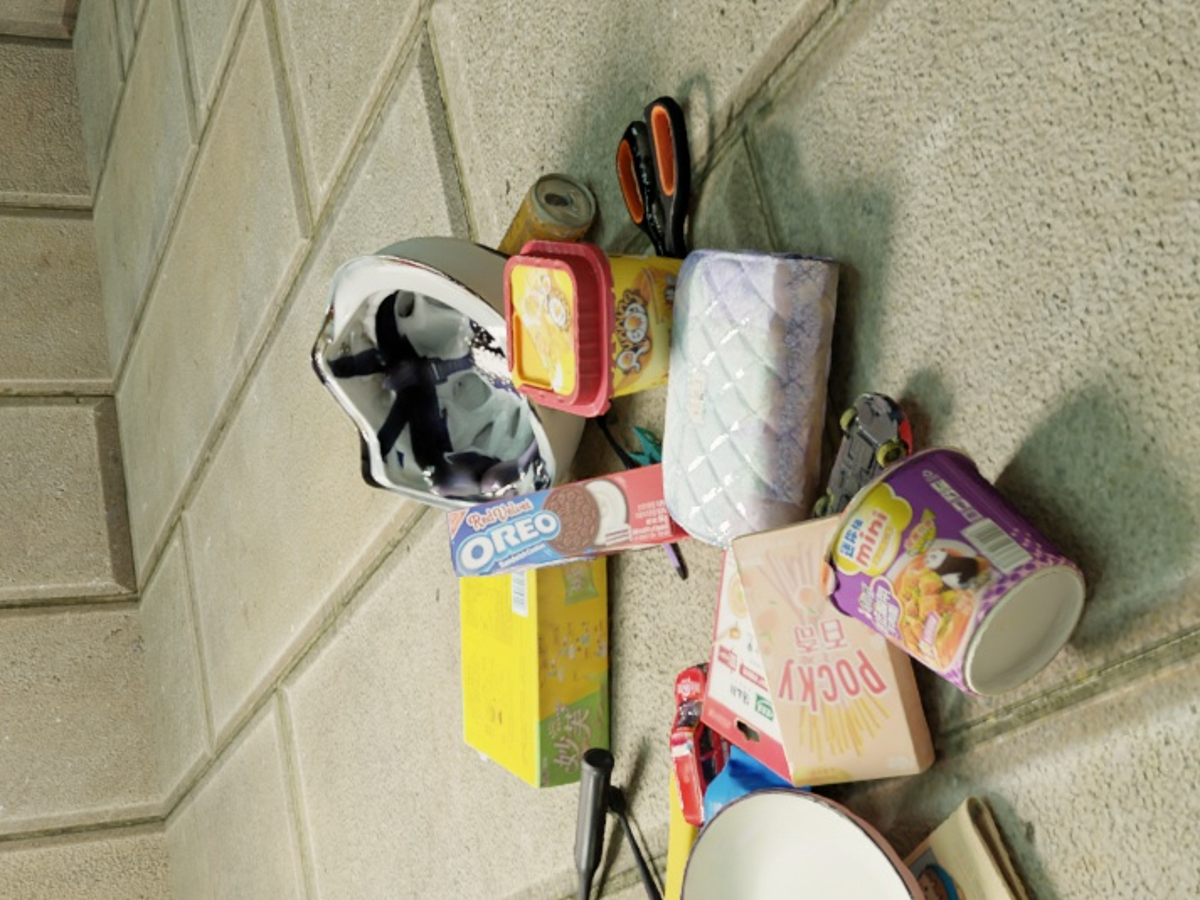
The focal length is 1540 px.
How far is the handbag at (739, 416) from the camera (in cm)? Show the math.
Opposite edges: (749, 252), (722, 547)
Actual size ≈ 19.2 cm
Apparent size = √((749 − 722)² + (547 − 252)²) = 296 px
Distance = focal length × actual size / apparent size = 1540 × 19.2 / 296 = 99.9 cm
